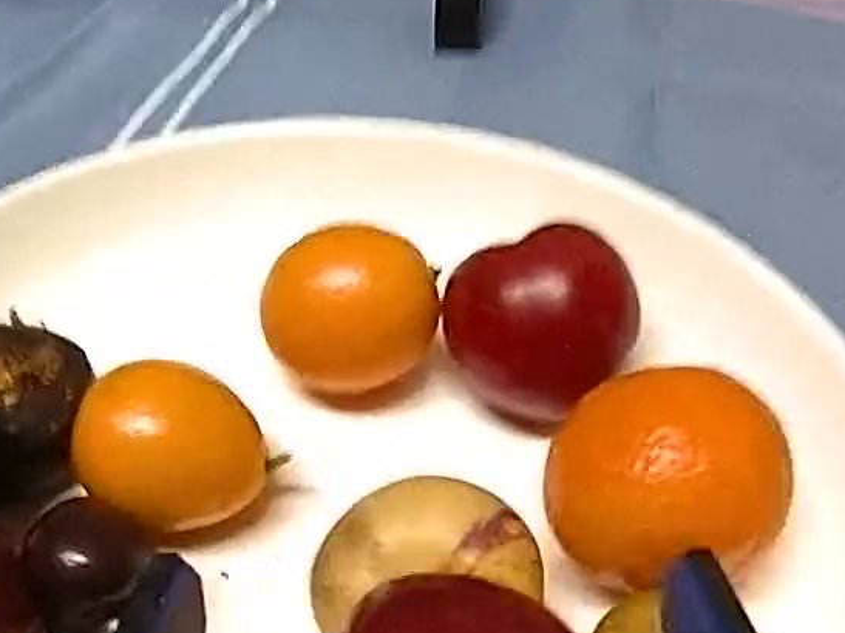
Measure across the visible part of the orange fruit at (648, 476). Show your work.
True span ≈ 4.4 cm
Opposite edges: (544, 504), (788, 440)
Apparent span = √((788 − 544)² + (504 − 440)²) = 252 px
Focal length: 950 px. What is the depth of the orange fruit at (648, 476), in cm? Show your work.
Distance = focal length × true span / apparent span = 950 × 4.4 / 252 = 16.6 cm
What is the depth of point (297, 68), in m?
0.34
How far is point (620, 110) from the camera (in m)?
0.30
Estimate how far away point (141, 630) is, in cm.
9.8
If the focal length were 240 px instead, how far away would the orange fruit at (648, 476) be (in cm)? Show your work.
Distance = focal length × true span / apparent span = 240 × 4.4 / 252 = 4.2 cm
